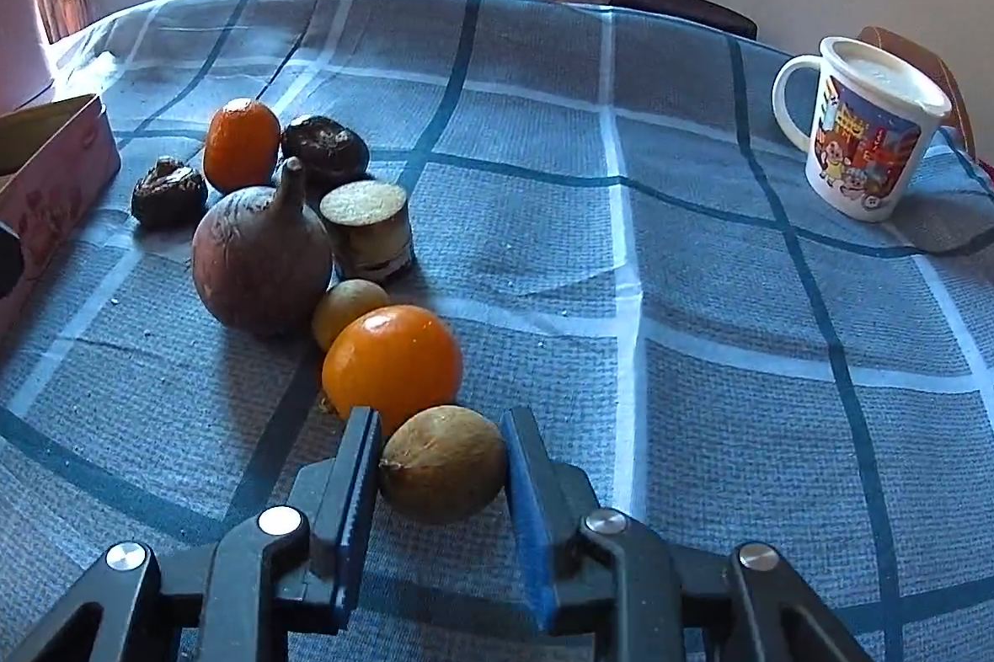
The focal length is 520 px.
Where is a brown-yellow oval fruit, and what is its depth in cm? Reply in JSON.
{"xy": [441, 466], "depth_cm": 10.0}
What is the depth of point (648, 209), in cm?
23.3
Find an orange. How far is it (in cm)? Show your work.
Position in the image: (395, 360)
Edge pixels: (328, 400), (452, 334)
Span in the image = √((452 - 328)² + (400 - 334)²) = 140 px
Real span ≈ 4.0 cm
Depth = focal length · real span / span in the image = 520 · 4.0 / 140 = 14.9 cm
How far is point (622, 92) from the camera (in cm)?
32.7
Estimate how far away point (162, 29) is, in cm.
38.9
